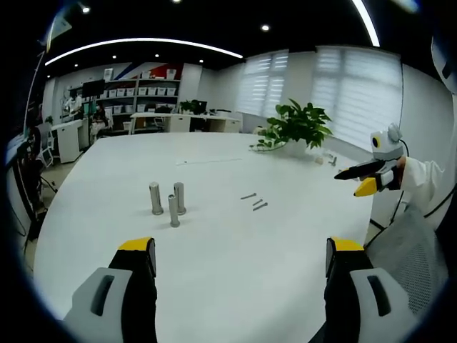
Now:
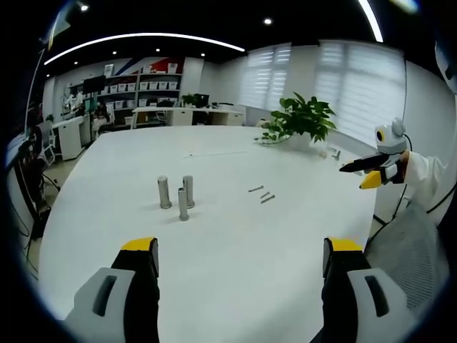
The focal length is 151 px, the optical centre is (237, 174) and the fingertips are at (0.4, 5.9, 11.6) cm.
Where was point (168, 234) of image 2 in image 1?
[163, 238]
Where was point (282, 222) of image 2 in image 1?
[275, 229]
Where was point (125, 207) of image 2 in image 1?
[119, 212]
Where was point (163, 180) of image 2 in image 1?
[154, 186]
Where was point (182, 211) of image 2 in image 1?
[173, 217]
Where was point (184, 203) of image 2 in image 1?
[174, 210]
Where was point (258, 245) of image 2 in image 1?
[251, 252]
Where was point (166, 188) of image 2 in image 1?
[158, 194]
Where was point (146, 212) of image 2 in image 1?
[140, 217]
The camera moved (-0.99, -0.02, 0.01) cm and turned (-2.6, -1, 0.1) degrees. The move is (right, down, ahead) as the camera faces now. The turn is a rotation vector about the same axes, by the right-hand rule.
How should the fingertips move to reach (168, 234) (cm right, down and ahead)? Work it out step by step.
Match in image 1: (163, 238)
Lens distortion: too large to triangulate
Depth by eye: about 22.0 cm
Right of the camera: about -11.5 cm
Down from the camera: about 10.0 cm
Offset = (right, down, depth) - fingertips = (-11.5, 10.0, 22.0) - (0.4, 5.9, 11.6) = (-11.9, 4.1, 10.4) cm
Would the fingertips close on that exact spot? no
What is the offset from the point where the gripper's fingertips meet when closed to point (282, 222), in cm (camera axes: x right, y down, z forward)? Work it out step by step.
Match in image 1: (275, 229)
Lens distortion: small
Without the rotation = (275, 229) rotated by (2.6, 1, -0.1) degrees = (277, 222)
Parallax in x = 277 - 282 = -5 px, too small to triangulate
Depth by eye: about 29.2 cm
Right of the camera: about 9.3 cm
Down from the camera: about 10.0 cm
Offset = (right, down, depth) - fingertips = (9.3, 10.0, 29.2) - (0.4, 5.9, 11.6) = (8.9, 4.1, 17.6) cm
Would the fingertips close on that exact spot? no
